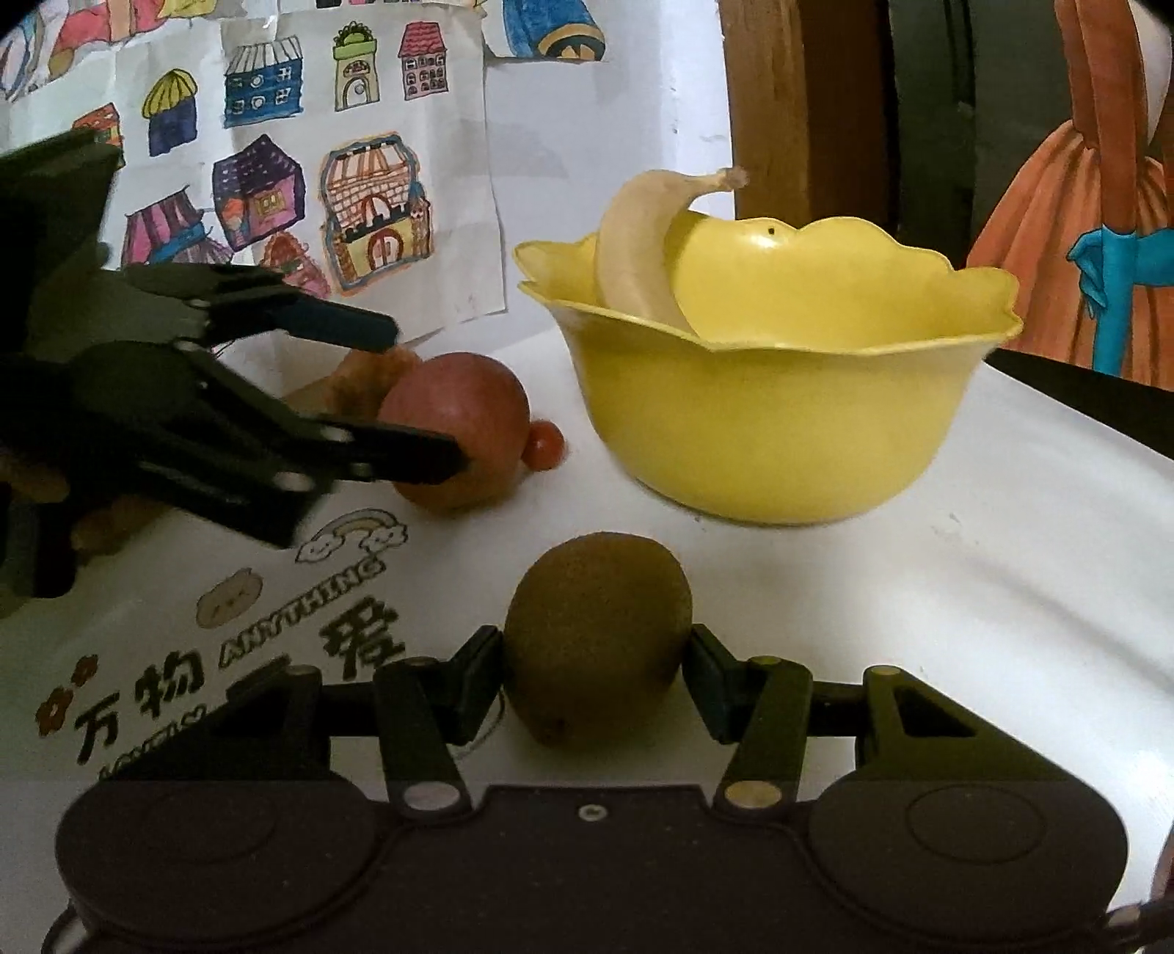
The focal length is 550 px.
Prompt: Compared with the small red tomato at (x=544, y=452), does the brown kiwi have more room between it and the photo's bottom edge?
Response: no

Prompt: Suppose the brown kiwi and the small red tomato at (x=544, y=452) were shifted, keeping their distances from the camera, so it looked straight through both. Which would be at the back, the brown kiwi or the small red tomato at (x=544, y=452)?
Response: the small red tomato

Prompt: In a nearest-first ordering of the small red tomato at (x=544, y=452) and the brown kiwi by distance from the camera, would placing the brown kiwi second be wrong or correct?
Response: wrong

